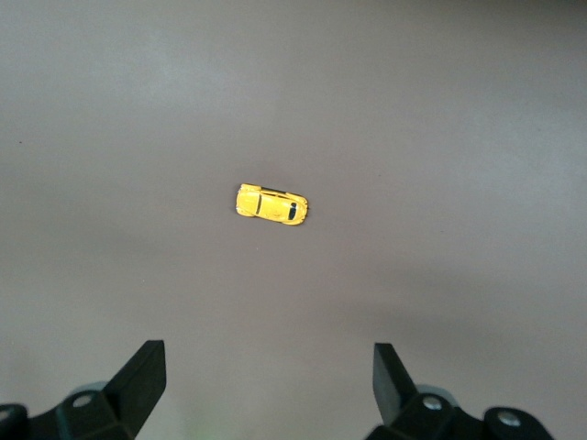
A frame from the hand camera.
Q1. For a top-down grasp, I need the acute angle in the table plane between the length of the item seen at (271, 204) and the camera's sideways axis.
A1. about 11 deg

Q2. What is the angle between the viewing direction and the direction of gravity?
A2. about 10 deg

